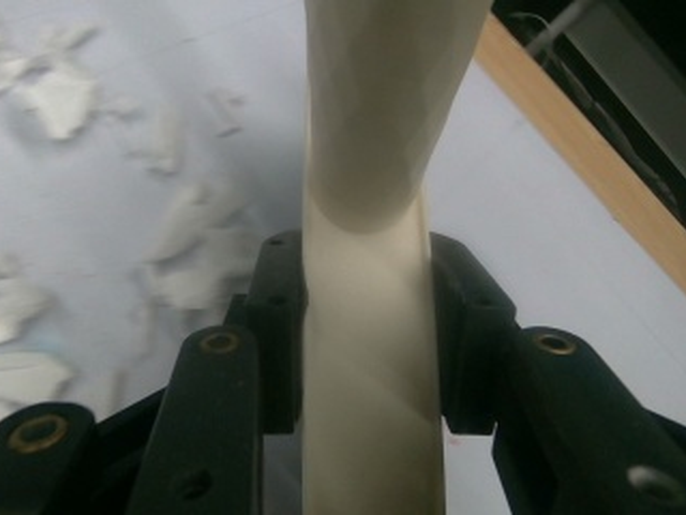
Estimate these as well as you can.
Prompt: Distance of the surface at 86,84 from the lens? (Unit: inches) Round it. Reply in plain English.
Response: Somewhere near 6 inches.

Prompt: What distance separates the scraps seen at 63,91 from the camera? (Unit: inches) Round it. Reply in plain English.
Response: Roughly 6 inches.

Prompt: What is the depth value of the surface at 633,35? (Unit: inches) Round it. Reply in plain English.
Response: 50 inches from the camera.

